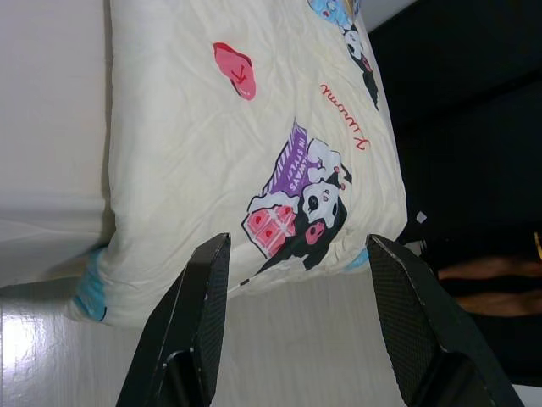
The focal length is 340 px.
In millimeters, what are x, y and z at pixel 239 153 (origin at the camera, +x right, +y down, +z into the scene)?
(-32, -48, 368)

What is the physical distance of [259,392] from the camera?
916 millimetres

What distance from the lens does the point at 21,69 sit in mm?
263

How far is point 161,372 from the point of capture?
6.4 centimetres

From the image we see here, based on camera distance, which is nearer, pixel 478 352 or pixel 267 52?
pixel 478 352

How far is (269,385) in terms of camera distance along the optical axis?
94.2cm

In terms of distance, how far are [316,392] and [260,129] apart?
96.7 centimetres

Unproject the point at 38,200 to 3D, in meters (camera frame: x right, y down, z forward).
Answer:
(-0.171, 0.002, 0.251)

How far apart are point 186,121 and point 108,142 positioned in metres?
0.07

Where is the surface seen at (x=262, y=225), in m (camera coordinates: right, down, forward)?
(-0.007, 0.031, 0.387)

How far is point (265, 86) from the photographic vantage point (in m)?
0.43

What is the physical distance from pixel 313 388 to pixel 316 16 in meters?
1.03

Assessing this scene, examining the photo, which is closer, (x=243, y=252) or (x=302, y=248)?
(x=243, y=252)

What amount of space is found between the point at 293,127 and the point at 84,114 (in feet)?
0.81

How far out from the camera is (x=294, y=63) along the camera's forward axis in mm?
536

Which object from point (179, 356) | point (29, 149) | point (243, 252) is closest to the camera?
point (179, 356)

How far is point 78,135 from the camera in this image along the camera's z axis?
0.28m

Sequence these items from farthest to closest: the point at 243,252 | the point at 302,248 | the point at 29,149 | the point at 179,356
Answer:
the point at 302,248
the point at 243,252
the point at 29,149
the point at 179,356

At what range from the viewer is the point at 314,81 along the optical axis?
0.56 meters

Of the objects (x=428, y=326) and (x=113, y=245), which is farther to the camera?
(x=113, y=245)

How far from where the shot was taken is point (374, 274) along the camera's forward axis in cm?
11.2

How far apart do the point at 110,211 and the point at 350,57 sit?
573mm

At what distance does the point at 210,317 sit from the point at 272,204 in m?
0.31
